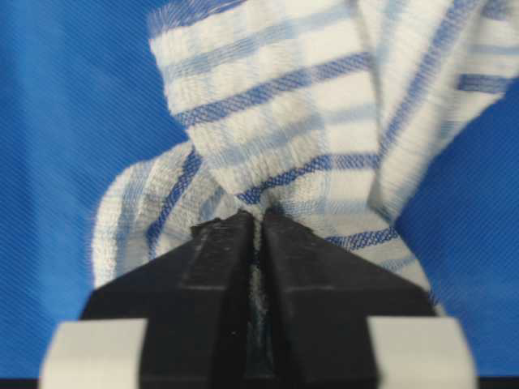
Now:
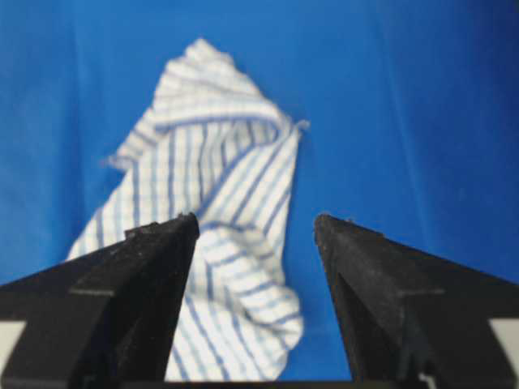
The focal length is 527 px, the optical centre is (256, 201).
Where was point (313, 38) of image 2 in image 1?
out of view
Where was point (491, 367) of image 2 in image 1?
on the gripper
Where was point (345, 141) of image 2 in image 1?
out of view
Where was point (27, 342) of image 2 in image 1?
on the gripper
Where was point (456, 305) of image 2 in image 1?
on the gripper
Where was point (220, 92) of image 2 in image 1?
out of view
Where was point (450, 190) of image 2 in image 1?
out of view
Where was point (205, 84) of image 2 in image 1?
out of view
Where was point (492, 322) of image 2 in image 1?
on the gripper
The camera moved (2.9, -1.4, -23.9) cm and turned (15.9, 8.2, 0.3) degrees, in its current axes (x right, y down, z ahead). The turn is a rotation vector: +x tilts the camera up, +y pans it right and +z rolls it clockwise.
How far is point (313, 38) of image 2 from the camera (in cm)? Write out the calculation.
Same point in image 1: out of view, so can't triangulate
Depth ≈ 48.1 cm
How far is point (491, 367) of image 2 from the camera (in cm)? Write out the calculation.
Same point in image 1: it moves with the camera, so can't triangulate
Depth ≈ 7.8 cm
